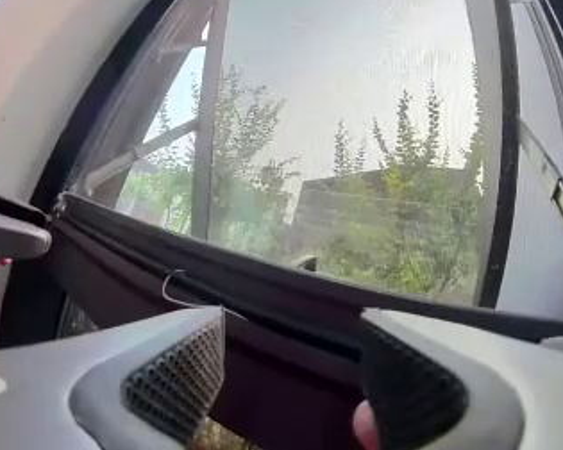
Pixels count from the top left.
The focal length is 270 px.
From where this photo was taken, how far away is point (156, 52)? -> 48.0 centimetres
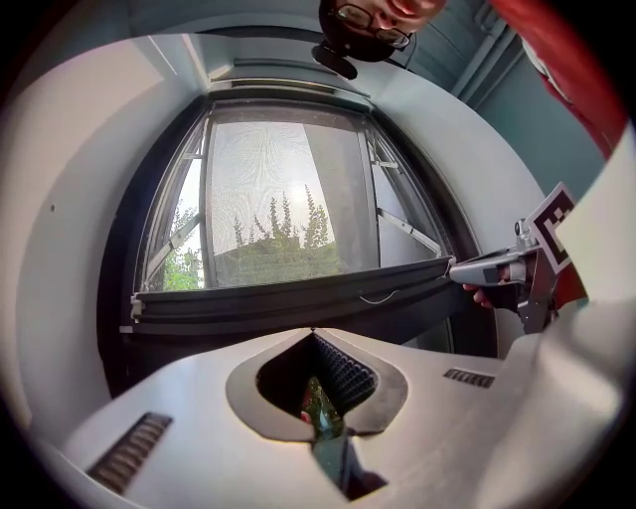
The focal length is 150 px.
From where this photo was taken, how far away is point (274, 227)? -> 52.1 centimetres
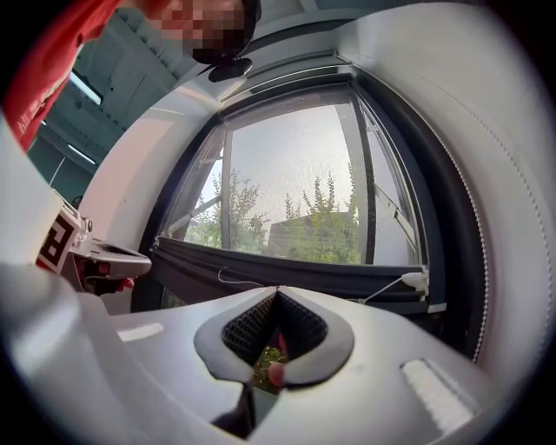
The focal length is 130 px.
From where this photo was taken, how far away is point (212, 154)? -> 57.2 centimetres
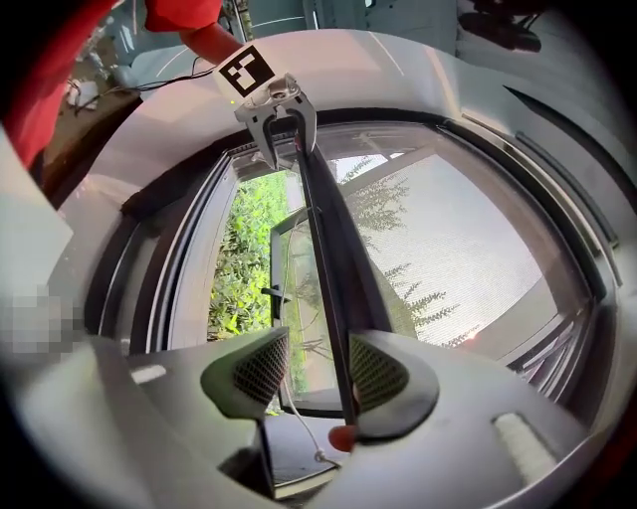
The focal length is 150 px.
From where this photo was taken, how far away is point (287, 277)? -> 54.1 centimetres
